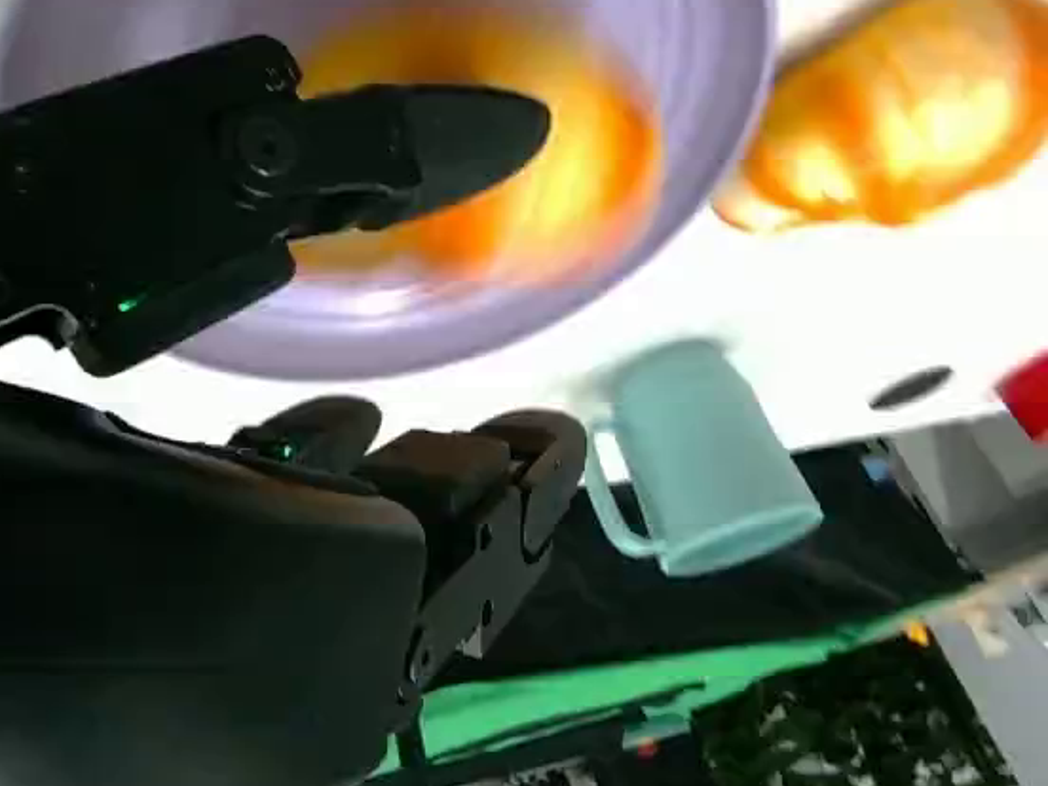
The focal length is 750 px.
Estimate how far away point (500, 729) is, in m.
0.82
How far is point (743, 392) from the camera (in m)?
0.36
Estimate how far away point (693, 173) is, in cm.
23.0
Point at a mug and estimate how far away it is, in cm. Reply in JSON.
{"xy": [726, 498], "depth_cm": 32.6}
